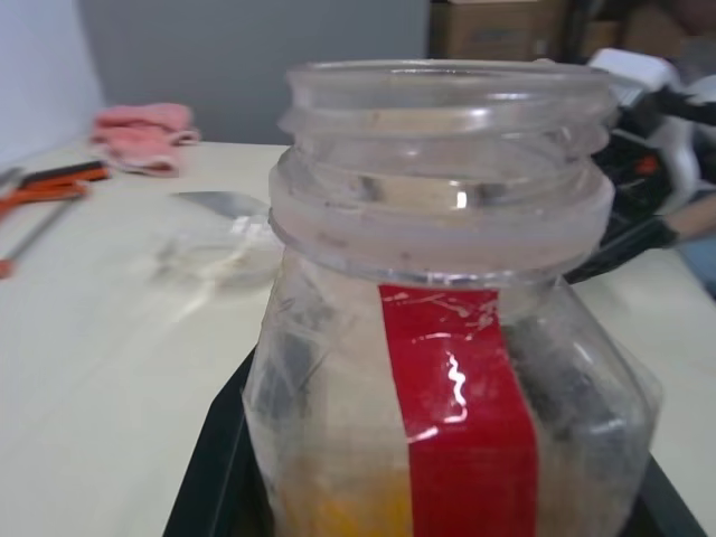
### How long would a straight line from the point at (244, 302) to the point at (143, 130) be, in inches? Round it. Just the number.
17

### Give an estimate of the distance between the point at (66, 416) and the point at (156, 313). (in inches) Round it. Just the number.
4

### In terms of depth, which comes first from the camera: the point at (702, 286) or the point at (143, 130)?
point at (702, 286)

